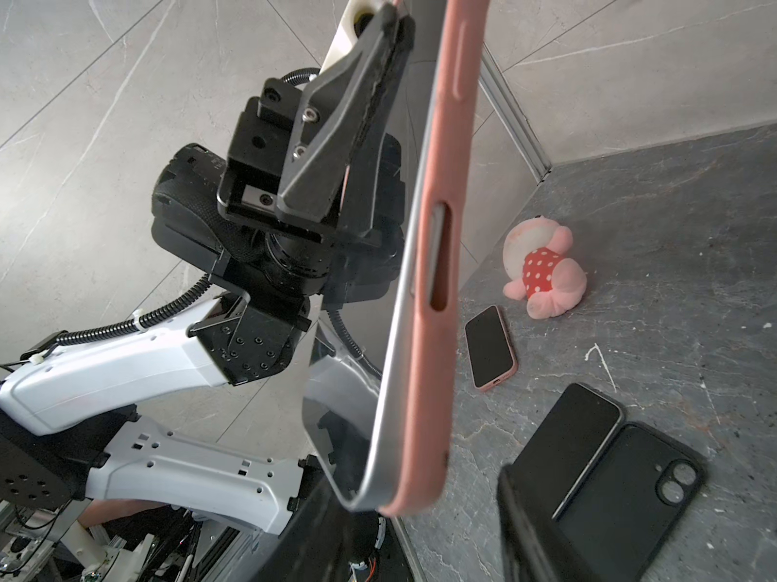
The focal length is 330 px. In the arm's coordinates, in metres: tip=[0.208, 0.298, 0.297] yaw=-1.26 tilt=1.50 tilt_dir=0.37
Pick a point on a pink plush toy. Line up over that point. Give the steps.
Pink plush toy: at (543, 272)
Going straight down, the gripper lands: below the image
Error right in the image ≈ 0.044 m
Error up in the image ≈ 0.355 m
Image right, in the arm's axes = (cos(yaw), sin(yaw)) = (cos(-1.26), sin(-1.26)) = (0.306, -0.952)
Image up, in the arm's axes = (-sin(yaw), cos(yaw)) = (0.952, 0.306)
Move = error right · image right + error up · image up = 0.044 · (0.306, -0.952) + 0.355 · (0.952, 0.306) = (0.351, 0.067) m
New position = tip + move = (0.208, 0.298) + (0.351, 0.067) = (0.559, 0.365) m
Distance to move = √(0.351² + 0.067²) = 0.357 m
Lined up already (within 0.02 m)? 0.357 ≥ 0.02, so no
